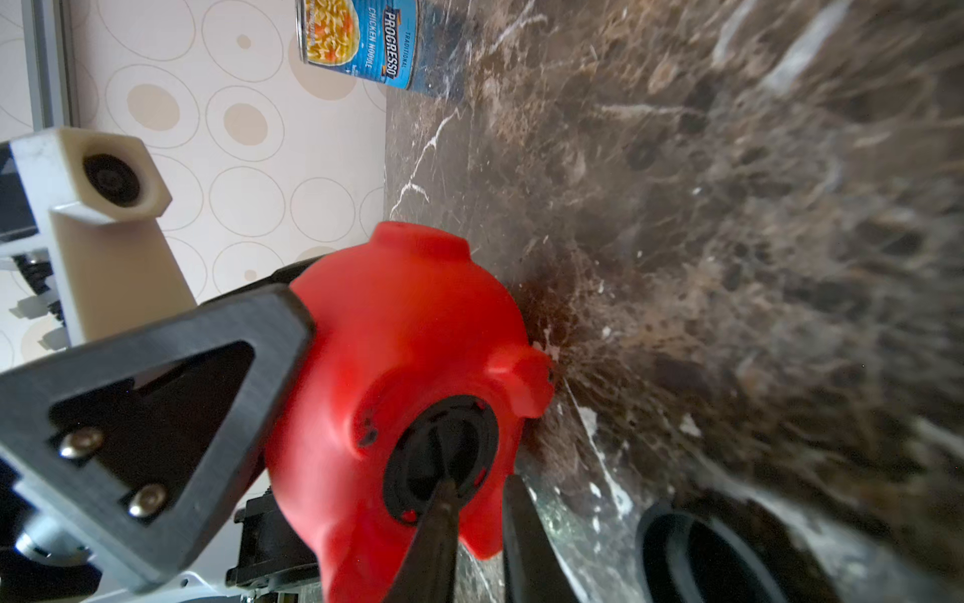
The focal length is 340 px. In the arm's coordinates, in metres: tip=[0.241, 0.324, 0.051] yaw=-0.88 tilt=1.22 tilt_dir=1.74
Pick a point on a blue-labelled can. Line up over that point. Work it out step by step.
Blue-labelled can: pixel (356, 36)
Spot straight below the gripper: (597, 467)
Offset right in the picture ≈ -0.261 m
Offset up in the picture ≈ 0.300 m
Picture right, in the arm's axes = (cos(yaw), sin(yaw)) = (cos(-0.88), sin(-0.88)) = (0.637, -0.771)
Picture up, in the arm's axes = (-sin(yaw), cos(yaw)) = (0.771, 0.637)
Move = offset right * picture right + offset up * picture up = -0.261 * (0.637, -0.771) + 0.300 * (0.771, 0.637) = (0.065, 0.392) m
Target = tip + move = (0.241, 0.324) + (0.065, 0.392) = (0.306, 0.716) m
Length of the move = sqrt(0.065^2 + 0.392^2) = 0.397 m
Already lined up (within 0.02 m)? 0.397 >= 0.02, so no
